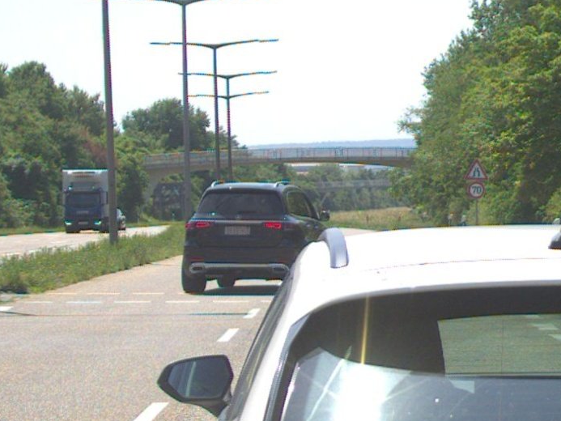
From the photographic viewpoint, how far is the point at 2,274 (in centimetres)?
4566

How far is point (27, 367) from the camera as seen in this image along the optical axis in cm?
2501

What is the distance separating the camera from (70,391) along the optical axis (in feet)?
72.1

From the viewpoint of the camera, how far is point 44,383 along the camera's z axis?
2277 cm
